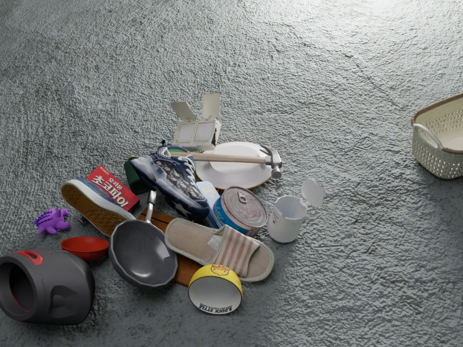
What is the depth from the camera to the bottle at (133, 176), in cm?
130.4
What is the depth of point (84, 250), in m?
1.111
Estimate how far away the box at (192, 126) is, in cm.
133.1
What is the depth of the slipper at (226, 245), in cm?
101.6
